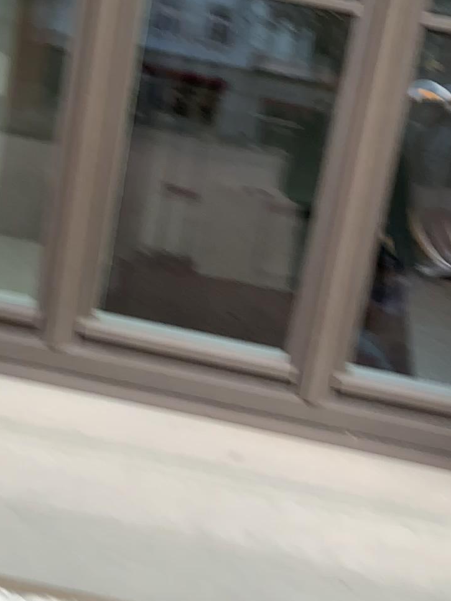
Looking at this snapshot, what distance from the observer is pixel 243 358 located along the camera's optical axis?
2.18 metres

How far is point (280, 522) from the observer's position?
6.19 feet

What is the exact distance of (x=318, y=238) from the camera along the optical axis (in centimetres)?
207

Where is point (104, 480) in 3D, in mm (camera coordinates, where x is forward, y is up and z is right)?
(1920, -347, -233)

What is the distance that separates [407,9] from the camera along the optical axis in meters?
1.97

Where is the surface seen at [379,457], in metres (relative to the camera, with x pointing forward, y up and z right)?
(2.05, -0.33, 0.32)

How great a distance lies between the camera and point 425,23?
205 centimetres

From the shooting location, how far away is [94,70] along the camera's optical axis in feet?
6.71

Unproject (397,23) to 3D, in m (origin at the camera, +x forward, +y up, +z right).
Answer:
(1.97, 0.55, 0.35)

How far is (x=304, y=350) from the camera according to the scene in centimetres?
213

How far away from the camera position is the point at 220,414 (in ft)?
6.91

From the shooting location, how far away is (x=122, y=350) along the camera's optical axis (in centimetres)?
220
